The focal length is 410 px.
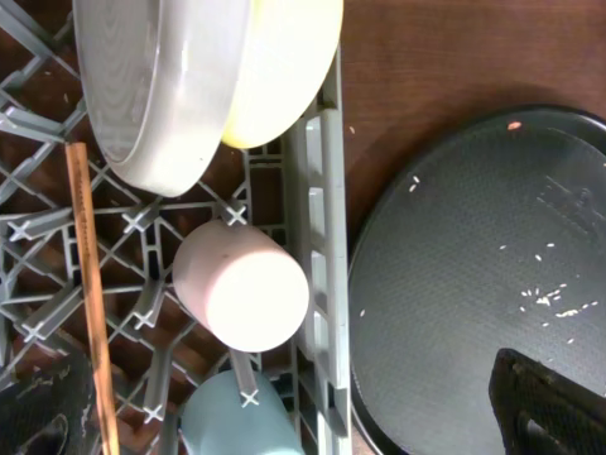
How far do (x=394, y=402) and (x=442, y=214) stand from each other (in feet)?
0.56

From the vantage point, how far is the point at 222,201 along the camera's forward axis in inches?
11.35

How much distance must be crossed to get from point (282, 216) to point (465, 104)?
186 millimetres

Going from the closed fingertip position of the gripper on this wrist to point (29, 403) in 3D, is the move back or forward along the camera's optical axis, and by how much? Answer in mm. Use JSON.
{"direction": "back", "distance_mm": 23}

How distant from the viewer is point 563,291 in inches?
15.55

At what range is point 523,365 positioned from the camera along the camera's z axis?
84mm

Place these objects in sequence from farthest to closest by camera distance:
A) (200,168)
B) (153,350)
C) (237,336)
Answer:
(153,350) → (237,336) → (200,168)

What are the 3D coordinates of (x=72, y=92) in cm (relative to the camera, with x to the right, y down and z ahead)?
(-15.6, -9.1, 27.3)

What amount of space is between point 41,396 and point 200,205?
22.2cm

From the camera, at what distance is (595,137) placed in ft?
1.22

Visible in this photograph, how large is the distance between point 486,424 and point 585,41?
36.7 centimetres

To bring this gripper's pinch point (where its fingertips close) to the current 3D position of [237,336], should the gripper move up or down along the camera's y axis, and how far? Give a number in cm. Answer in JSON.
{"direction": "down", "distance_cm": 2.3}

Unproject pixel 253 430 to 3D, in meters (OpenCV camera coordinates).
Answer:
(-0.030, 0.121, 0.243)

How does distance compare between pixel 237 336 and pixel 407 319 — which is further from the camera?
pixel 407 319

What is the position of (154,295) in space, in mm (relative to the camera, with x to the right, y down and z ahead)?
(-89, 41, 245)

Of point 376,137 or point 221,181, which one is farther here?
point 376,137

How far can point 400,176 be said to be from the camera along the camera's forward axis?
12.92 inches

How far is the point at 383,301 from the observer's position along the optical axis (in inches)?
13.77

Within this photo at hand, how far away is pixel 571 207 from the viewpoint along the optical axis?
0.39 metres

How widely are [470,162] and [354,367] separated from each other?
20.1 centimetres

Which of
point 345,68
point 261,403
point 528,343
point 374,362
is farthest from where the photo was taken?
point 528,343

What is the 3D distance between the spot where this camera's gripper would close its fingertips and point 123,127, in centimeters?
11.9

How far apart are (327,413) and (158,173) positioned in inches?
7.11

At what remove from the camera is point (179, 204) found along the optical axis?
288 mm

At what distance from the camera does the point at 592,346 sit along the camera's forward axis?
16.24 inches

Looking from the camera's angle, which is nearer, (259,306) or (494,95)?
(259,306)

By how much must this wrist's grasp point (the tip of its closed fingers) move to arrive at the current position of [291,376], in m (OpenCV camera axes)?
(-0.007, 0.083, 0.228)
